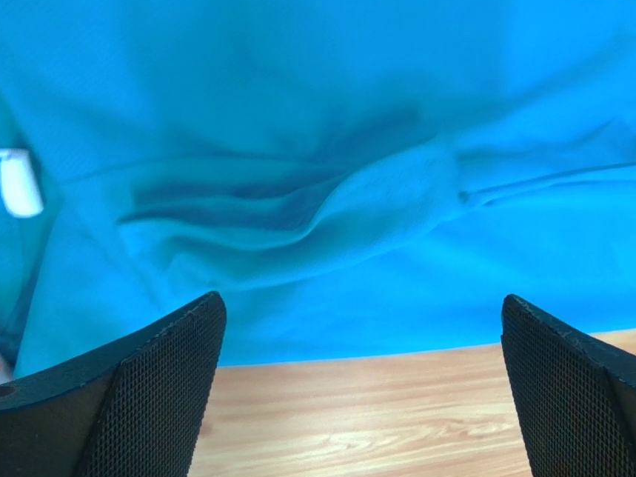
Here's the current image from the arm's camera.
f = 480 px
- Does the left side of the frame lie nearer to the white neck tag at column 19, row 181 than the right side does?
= yes
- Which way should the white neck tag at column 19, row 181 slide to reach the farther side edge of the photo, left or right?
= right
